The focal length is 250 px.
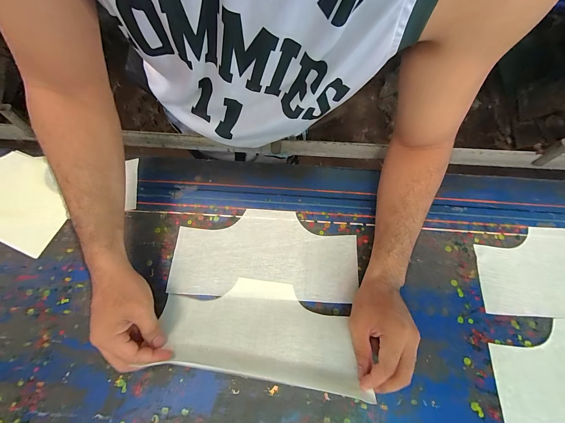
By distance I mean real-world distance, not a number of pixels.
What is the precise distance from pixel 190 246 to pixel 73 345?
21.9cm

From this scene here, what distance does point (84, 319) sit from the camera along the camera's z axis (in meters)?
0.383

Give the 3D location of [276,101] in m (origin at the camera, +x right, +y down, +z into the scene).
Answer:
(-0.008, -0.142, 0.318)

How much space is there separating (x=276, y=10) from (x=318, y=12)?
0.111 feet

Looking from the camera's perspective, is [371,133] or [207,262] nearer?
[207,262]

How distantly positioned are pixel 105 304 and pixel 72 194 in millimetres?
142

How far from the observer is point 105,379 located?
358mm

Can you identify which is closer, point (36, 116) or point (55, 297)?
point (36, 116)

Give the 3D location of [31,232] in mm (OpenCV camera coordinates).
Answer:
(-436, 37, 429)

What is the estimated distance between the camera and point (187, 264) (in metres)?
0.416

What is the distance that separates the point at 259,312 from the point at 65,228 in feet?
1.219

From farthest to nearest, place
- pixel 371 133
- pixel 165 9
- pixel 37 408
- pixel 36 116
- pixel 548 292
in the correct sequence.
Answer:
pixel 371 133, pixel 548 292, pixel 37 408, pixel 36 116, pixel 165 9

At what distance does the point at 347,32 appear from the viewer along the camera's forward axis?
0.212 m

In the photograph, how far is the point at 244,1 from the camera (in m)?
0.199

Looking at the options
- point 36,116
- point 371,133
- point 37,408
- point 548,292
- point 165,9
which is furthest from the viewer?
point 371,133

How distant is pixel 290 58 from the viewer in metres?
0.246

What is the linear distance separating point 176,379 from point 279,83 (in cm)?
42.7

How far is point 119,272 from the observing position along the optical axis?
0.313m

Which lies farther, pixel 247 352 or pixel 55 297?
pixel 55 297

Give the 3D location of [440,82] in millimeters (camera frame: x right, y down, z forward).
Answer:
(176, -145, 276)

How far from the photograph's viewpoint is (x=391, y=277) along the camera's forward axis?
356 millimetres

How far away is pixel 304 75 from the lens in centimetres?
26.6

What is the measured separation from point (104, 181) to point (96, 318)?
17.3 centimetres
